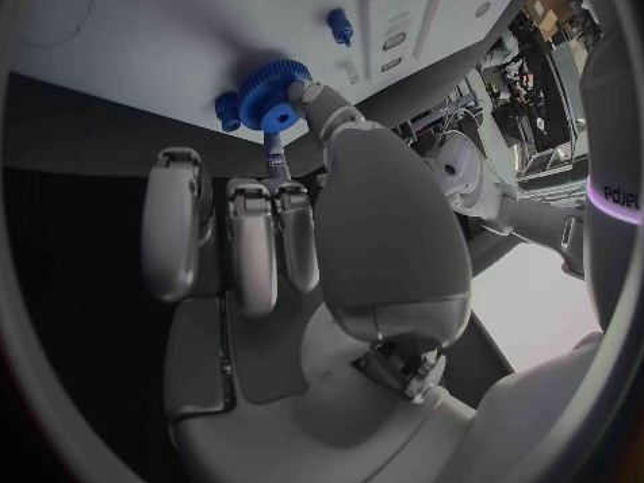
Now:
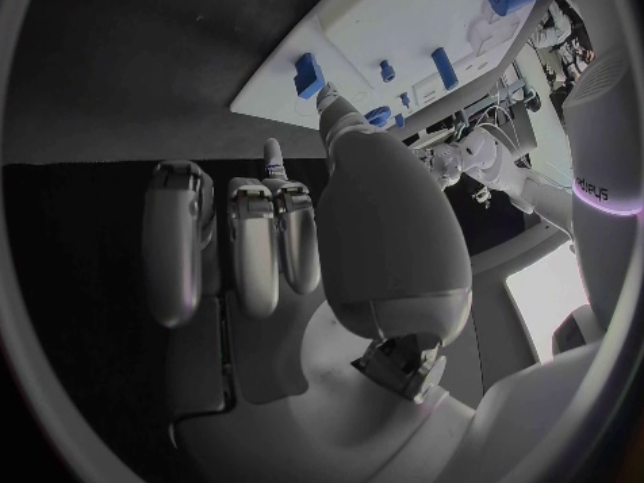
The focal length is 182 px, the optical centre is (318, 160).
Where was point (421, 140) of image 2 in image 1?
hidden
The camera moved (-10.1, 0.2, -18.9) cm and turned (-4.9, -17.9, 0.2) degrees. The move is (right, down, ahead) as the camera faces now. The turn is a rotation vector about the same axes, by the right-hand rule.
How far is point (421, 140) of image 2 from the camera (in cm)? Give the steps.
Same point in image 1: hidden, so can't triangulate
Depth by eye ≈ 162.0 cm
